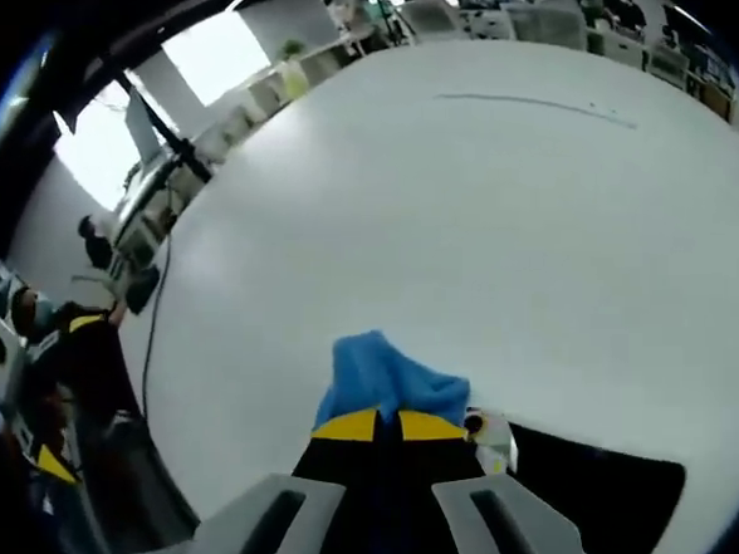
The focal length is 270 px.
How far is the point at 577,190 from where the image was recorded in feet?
0.53

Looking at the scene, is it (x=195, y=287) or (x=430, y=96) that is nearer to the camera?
(x=195, y=287)

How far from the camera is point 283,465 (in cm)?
13.3

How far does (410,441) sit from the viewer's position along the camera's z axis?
2.88 inches

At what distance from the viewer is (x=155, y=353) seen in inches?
9.92

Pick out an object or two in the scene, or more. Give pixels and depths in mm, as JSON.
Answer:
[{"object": "cloth", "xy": [386, 377], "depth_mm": 112}]

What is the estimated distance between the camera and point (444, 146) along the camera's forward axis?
0.24m

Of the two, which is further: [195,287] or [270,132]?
[270,132]

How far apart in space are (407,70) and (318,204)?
0.46 m

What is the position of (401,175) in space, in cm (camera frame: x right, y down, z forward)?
(3.0, -9.7, 23.9)

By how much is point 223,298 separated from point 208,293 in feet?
0.12

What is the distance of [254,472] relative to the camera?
0.14 meters

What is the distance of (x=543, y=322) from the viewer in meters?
0.13

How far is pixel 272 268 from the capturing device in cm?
23.4

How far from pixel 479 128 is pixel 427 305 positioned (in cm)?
22.0

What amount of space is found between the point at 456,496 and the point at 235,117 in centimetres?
502.2

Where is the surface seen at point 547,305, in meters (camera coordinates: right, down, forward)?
(0.104, 0.016, 0.130)

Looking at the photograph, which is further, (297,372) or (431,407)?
(297,372)
